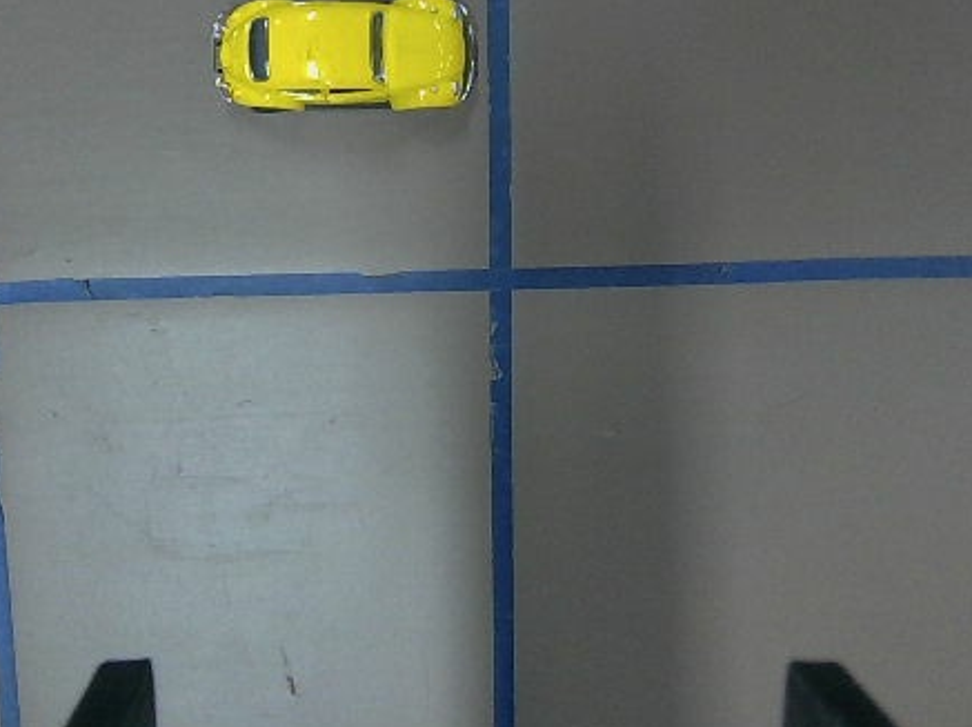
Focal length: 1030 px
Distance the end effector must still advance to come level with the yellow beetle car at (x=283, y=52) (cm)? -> 28.6 cm along the approach axis.
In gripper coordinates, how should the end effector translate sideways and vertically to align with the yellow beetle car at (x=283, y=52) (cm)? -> You'd move 5.6 cm to the left and 13.7 cm up.
